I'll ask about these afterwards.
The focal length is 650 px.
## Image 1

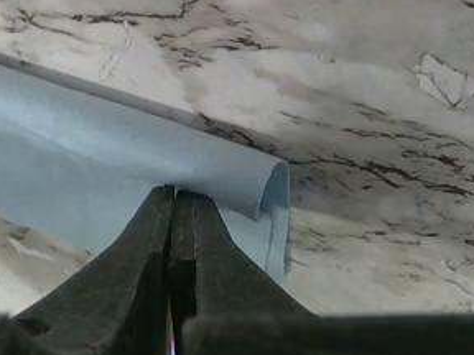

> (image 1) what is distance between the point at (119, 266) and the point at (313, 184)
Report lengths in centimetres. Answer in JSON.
{"result_cm": 5.9}
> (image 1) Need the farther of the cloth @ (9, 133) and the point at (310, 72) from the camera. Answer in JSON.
{"result": "cloth @ (9, 133)"}
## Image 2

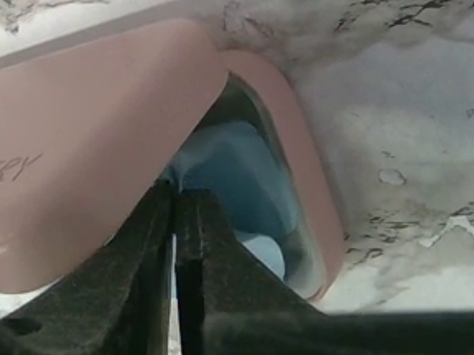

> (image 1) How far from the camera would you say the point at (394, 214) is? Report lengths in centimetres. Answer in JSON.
{"result_cm": 14.0}
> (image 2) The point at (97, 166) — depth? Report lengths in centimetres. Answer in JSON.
{"result_cm": 12.4}
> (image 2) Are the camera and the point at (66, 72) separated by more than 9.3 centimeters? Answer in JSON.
{"result": true}
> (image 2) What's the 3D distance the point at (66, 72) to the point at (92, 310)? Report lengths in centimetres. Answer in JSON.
{"result_cm": 10.1}
